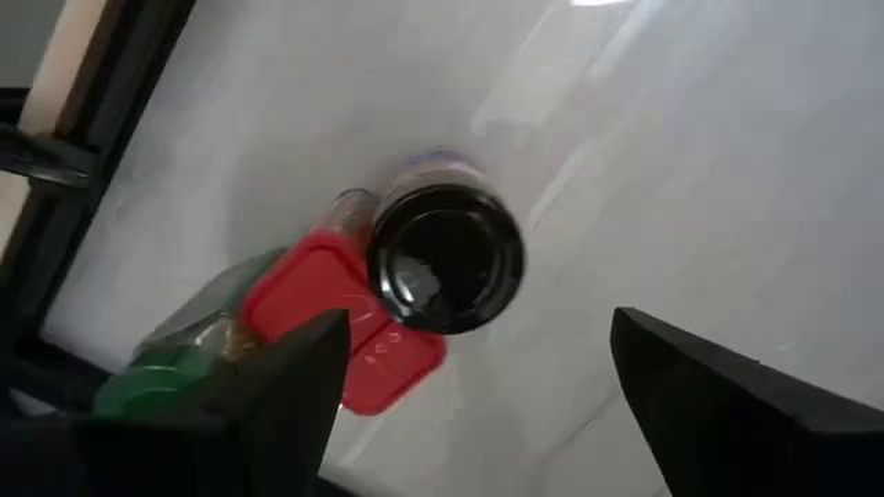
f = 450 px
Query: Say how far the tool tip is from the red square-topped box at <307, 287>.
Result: 6.6 centimetres.
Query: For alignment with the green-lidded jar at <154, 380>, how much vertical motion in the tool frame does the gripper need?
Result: Down by 2.4 centimetres.
